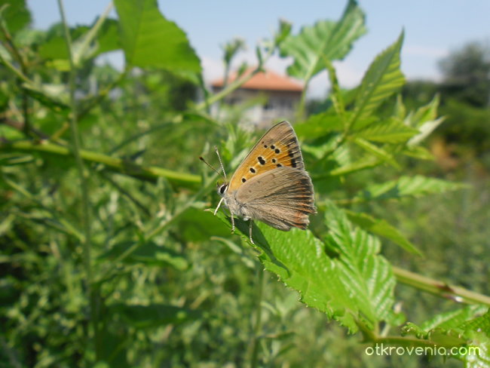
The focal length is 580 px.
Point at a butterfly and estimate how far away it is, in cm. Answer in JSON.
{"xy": [271, 183], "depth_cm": 10.1}
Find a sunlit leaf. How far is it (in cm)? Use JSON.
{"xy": [326, 274], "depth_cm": 8.5}
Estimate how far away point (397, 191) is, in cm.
11.0
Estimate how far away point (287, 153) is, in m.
0.094
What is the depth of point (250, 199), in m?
0.105
